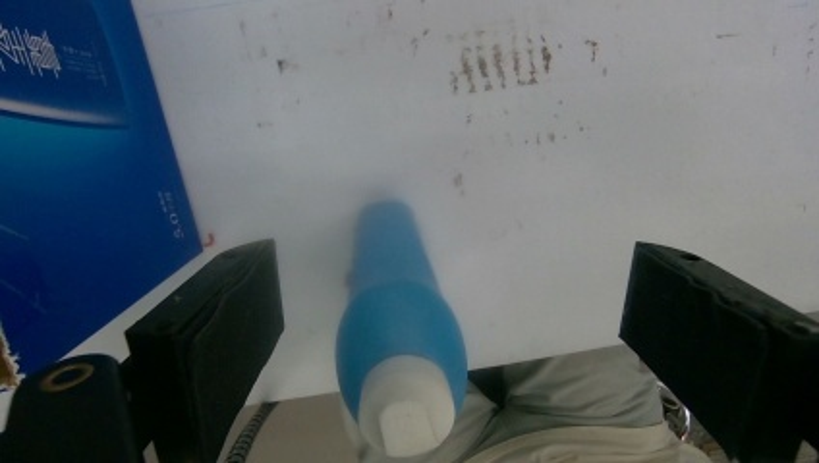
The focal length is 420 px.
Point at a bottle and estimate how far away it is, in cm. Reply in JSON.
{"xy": [398, 342], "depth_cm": 15.0}
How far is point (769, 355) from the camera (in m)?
0.06
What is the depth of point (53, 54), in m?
0.19
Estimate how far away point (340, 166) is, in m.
0.30
